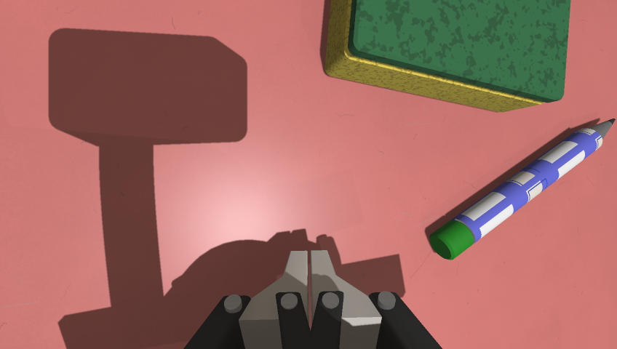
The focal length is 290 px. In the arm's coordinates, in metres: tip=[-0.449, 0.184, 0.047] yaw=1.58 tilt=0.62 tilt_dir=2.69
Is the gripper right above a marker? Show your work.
Marker: pixel (516, 191)
Where the gripper would land if lowered straight down: (298, 258)
Error right in the image ≈ 0.101 m
Error up in the image ≈ 0.023 m
Image right, in the arm's axes = (cos(yaw), sin(yaw)) = (cos(1.58), sin(1.58)) = (-0.009, 1.000)
Image up, in the arm's axes = (-sin(yaw), cos(yaw)) = (-1.000, -0.009)
Move = error right · image right + error up · image up = 0.101 · (-0.009, 1.000) + 0.023 · (-1.000, -0.009) = (-0.024, 0.101) m
Goal = tip + move = (-0.449, 0.184) + (-0.024, 0.101) = (-0.473, 0.285) m
Length of the move = √((-0.024)² + 0.101²) = 0.104 m
Lined up (within 0.02 m)? 0.104 ≥ 0.02, so no
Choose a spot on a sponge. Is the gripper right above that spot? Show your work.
Sponge: pixel (454, 49)
Where the gripper would land if lowered straight down: (298, 258)
Error right in the image ≈ 0.052 m
Error up in the image ≈ 0.077 m
Image right, in the arm's axes = (cos(yaw), sin(yaw)) = (cos(1.58), sin(1.58)) = (-0.009, 1.000)
Image up, in the arm's axes = (-sin(yaw), cos(yaw)) = (-1.000, -0.009)
Move = error right · image right + error up · image up = 0.052 · (-0.009, 1.000) + 0.077 · (-1.000, -0.009) = (-0.077, 0.051) m
Goal = tip + move = (-0.449, 0.184) + (-0.077, 0.051) = (-0.526, 0.235) m
Length of the move = √((-0.077)² + 0.051²) = 0.092 m
Lined up (within 0.02 m)? 0.092 ≥ 0.02, so no
